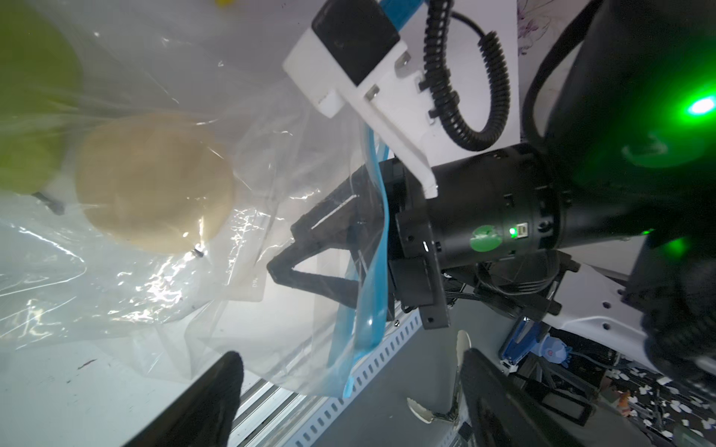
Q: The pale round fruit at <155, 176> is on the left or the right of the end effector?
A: left
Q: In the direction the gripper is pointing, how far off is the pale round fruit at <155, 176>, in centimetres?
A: approx. 6.4 cm
